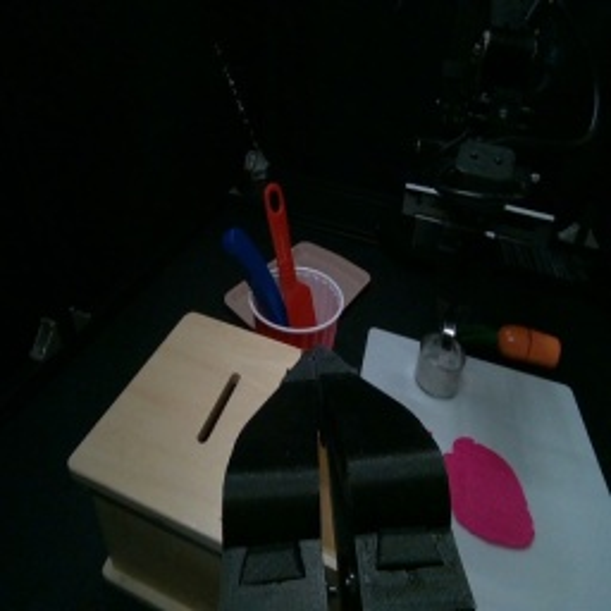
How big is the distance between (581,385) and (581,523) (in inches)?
7.10

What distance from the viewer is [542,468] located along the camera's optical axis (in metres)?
0.385

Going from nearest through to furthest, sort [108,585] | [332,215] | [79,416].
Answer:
[108,585], [79,416], [332,215]

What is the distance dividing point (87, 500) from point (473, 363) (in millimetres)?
451

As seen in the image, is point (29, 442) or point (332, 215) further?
point (332, 215)

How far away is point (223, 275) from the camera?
1.969ft

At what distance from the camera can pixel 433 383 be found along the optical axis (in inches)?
16.90

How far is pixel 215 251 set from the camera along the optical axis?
25.54 inches

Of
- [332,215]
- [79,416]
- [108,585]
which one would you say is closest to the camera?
[108,585]

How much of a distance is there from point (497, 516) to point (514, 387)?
161 millimetres

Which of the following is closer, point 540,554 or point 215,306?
point 540,554

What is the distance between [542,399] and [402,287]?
9.06 inches

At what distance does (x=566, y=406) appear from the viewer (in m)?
0.445

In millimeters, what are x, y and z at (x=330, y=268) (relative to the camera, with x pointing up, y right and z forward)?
(47, 41, 619)

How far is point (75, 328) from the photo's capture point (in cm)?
47.1

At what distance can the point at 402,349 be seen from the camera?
1.623ft

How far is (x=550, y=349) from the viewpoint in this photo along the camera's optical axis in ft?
1.570

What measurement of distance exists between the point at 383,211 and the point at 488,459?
45.5 cm

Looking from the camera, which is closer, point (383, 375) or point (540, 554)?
point (540, 554)

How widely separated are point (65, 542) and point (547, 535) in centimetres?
42.5

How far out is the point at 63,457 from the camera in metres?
0.369

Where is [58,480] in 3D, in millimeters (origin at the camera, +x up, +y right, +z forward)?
(-124, -235, 351)

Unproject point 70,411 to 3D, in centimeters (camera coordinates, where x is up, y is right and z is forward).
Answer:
(-8.6, -25.8, 40.6)
